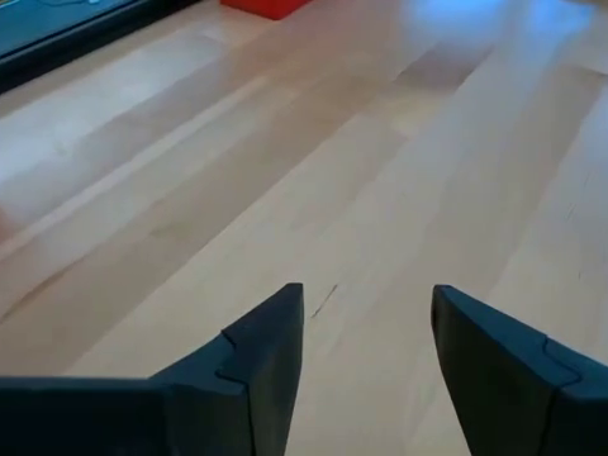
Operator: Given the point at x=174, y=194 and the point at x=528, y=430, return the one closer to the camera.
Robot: point at x=528, y=430
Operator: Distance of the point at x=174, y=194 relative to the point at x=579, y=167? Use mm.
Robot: 267
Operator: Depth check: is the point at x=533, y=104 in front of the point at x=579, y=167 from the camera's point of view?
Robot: No.
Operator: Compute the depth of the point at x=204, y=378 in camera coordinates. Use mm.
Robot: 61
